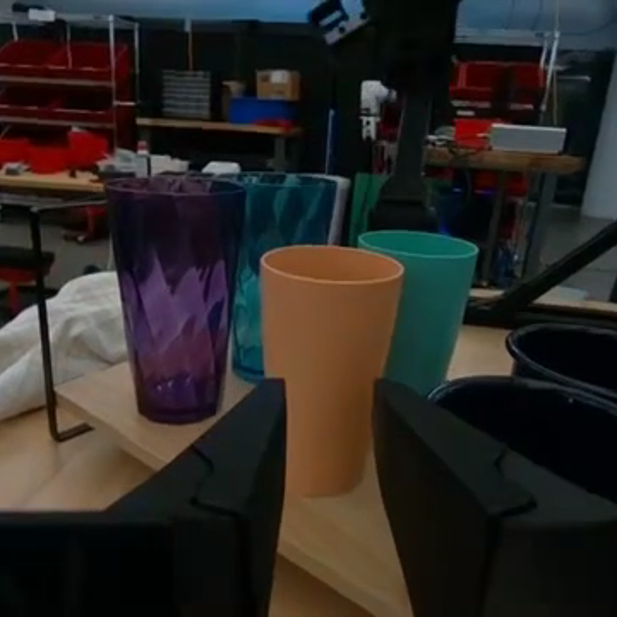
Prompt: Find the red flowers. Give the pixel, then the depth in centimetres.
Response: no red flowers in this image

